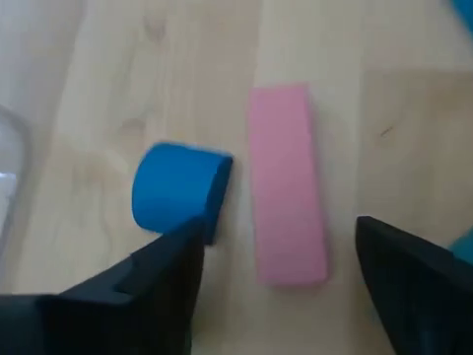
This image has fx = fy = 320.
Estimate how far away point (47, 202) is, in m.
0.144
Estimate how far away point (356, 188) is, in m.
0.127
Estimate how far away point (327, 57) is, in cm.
14.1
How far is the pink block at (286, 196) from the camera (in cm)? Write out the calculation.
Actual size: about 7.6 cm
Endpoints: (276, 87), (294, 284)
Apparent size = sqrt((294 - 276)^2 + (284 - 87)^2) = 198 px
Depth = focal length * actual size / apparent size = 320 * 7.6 / 198 = 12.3 cm
